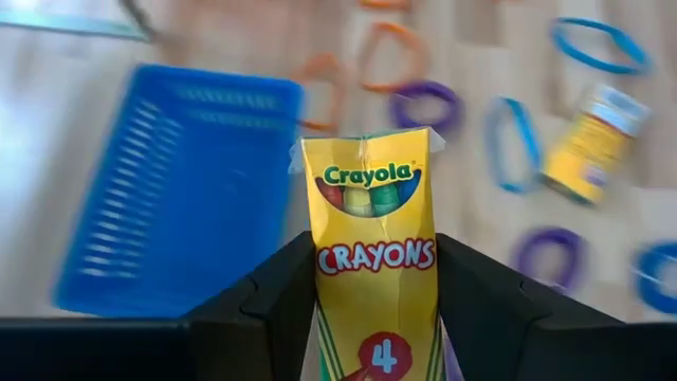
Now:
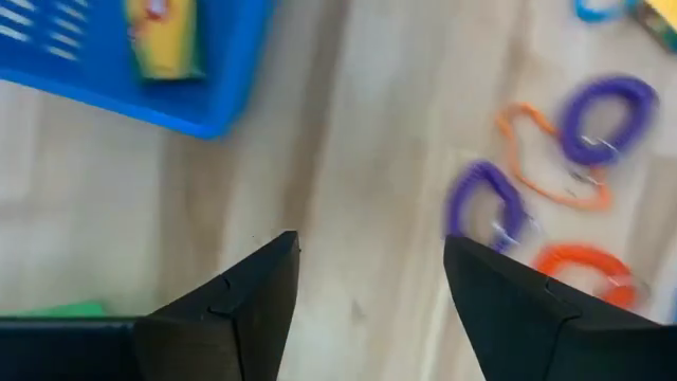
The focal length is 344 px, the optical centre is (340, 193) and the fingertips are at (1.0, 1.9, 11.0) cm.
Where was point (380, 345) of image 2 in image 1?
out of view
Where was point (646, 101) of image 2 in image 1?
[576, 242]
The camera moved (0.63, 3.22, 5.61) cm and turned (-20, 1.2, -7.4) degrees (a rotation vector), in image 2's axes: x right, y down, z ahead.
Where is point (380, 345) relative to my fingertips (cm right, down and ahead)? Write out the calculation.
Match in image 1: out of view, so can't triangulate
Depth ≈ 19.8 cm
Right of the camera = (x - centre x) · depth / focal length = (380 - 340) · 19.8 / 344 = 2.3 cm
Down from the camera = (y - centre y) · depth / focal length = (345 - 193) · 19.8 / 344 = 8.7 cm
Offset = (right, down, depth) - fingertips = (2.3, 8.7, 19.8) - (1.0, 1.9, 11.0) = (1.3, 6.8, 8.8) cm
Between the fingers? no
